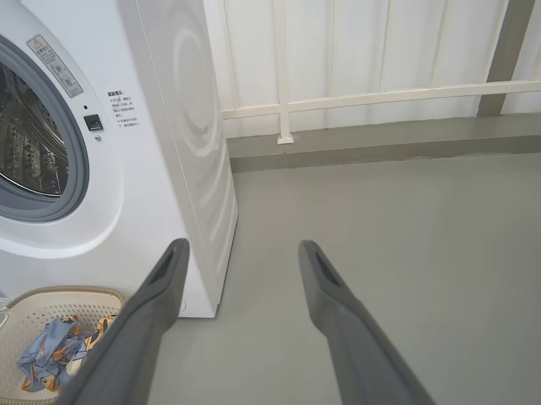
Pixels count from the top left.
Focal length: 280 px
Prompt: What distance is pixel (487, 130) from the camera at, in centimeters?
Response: About 114.9 centimeters

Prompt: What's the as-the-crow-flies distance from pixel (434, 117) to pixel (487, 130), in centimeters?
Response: About 21.2 centimeters

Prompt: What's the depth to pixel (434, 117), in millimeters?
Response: About 1300 millimeters

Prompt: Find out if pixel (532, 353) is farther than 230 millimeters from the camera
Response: Yep

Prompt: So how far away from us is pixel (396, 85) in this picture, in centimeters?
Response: About 114.7 centimeters

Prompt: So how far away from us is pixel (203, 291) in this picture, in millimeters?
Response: About 526 millimeters

